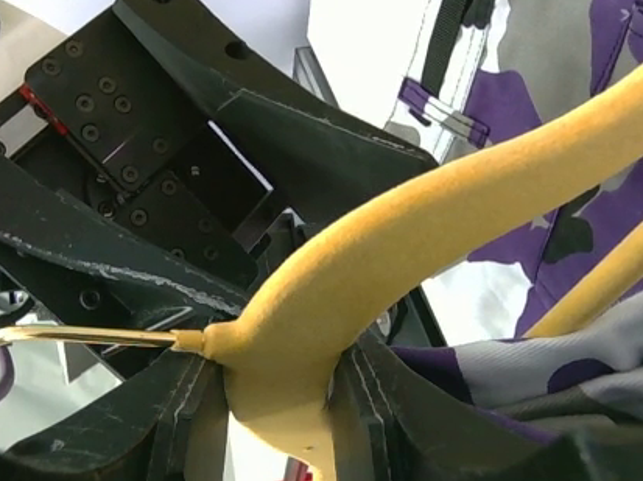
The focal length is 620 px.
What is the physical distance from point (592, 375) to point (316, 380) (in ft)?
0.20

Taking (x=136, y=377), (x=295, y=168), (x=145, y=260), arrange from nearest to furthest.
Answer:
(x=136, y=377) < (x=145, y=260) < (x=295, y=168)

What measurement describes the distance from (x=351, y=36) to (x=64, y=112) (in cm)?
45.0

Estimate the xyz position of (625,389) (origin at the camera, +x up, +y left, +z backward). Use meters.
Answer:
(-0.032, -0.065, -0.136)

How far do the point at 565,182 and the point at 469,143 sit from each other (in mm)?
242

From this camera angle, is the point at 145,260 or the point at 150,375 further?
the point at 145,260

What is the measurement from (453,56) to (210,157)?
174 mm

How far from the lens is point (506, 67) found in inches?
11.84

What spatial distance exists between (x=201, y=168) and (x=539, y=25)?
17.0cm

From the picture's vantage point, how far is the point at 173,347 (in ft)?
0.39

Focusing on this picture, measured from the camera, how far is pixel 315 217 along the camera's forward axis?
0.20m

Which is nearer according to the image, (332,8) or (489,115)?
(489,115)

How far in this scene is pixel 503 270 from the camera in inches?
14.73

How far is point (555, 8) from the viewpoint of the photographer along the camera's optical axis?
0.27 m

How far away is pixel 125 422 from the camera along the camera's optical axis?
0.08m

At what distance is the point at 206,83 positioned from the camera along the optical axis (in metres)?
0.18

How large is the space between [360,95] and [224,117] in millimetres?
415

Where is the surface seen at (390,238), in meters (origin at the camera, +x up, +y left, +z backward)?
(0.000, -0.011, -0.105)

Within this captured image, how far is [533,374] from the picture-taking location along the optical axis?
137mm

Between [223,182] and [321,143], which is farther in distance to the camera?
[223,182]

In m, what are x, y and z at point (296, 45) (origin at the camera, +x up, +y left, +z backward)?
(0.248, 0.033, -0.781)

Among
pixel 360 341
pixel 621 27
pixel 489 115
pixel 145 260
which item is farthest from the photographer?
pixel 489 115

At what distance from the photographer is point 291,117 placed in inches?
6.97
